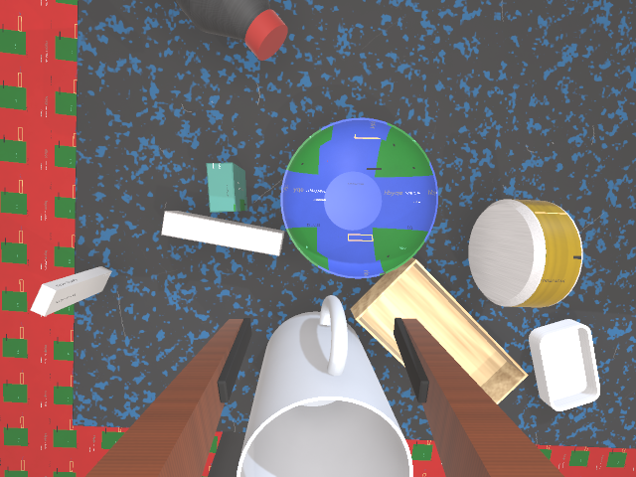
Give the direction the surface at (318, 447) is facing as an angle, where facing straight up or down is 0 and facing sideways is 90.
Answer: 90 deg
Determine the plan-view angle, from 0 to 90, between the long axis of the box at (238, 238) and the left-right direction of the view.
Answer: 11 deg
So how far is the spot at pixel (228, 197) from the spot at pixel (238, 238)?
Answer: 1.6 inches
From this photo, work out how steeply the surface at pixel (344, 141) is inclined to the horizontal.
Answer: 41 deg
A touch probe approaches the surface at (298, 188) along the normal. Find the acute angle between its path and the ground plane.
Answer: 49 deg
